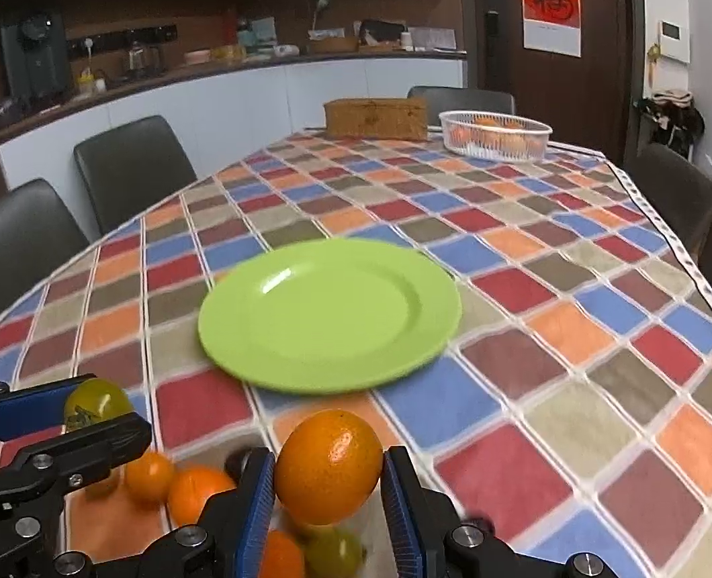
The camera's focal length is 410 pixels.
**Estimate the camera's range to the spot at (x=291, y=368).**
Roughly 28.0 cm.

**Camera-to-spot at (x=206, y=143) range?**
145.9 cm or so.

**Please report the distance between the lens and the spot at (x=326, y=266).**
The depth is 41.1 cm.

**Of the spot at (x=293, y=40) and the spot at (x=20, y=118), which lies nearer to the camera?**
the spot at (x=20, y=118)

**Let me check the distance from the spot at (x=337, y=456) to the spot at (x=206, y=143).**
I'd say 158.9 cm.

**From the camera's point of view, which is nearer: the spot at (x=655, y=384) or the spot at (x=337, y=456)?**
The spot at (x=337, y=456), it seems.

